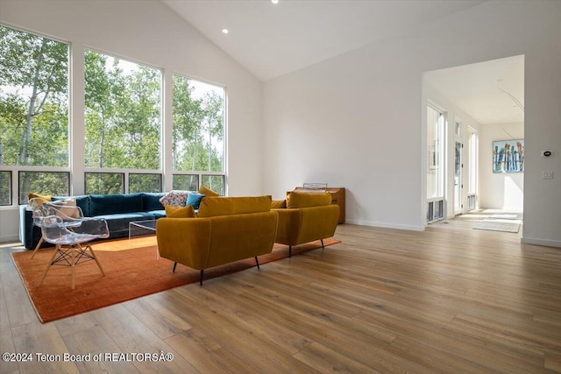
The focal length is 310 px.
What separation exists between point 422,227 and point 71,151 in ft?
22.1

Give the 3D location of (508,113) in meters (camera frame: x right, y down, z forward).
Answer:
(6.86, -2.21, 9.30)

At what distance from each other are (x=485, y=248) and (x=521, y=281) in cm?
163

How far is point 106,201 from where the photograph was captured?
5.55 meters

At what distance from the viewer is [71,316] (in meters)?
2.26

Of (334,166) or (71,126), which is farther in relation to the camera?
(334,166)

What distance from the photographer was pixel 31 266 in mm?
3543

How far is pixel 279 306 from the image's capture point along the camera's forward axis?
8.06ft

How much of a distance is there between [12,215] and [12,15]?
3199mm

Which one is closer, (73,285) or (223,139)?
(73,285)

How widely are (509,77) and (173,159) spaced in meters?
7.27

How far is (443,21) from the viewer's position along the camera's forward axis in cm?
570

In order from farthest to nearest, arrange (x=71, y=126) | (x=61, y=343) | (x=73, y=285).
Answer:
(x=71, y=126) > (x=73, y=285) > (x=61, y=343)

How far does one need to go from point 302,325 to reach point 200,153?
6.31 meters

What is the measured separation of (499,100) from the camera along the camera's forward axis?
791 cm

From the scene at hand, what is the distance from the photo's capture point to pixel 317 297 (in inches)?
104

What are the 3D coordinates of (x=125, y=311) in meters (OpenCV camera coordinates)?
(-1.18, 0.95, 2.36)

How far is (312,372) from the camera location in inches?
63.1

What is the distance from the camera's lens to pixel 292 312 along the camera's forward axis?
2338 millimetres

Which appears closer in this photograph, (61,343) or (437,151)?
(61,343)

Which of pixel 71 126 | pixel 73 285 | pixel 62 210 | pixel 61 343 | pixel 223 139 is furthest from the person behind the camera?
pixel 223 139

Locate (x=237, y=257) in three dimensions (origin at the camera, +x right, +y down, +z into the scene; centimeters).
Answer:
(-45, 73, 320)

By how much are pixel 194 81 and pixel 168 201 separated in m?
3.28
